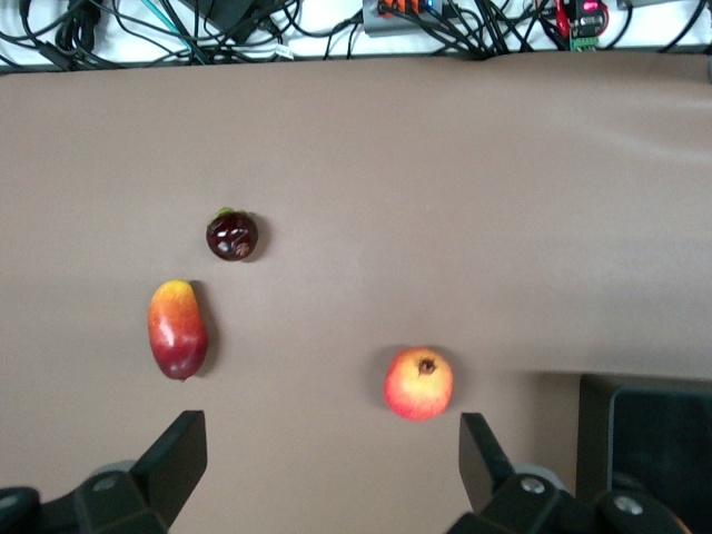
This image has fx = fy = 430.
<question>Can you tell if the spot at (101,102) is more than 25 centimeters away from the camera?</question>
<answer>Yes.</answer>
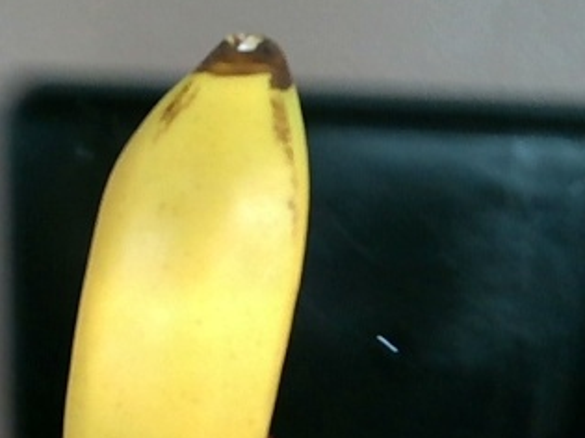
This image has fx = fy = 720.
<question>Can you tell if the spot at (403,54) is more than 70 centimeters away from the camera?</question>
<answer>No.</answer>
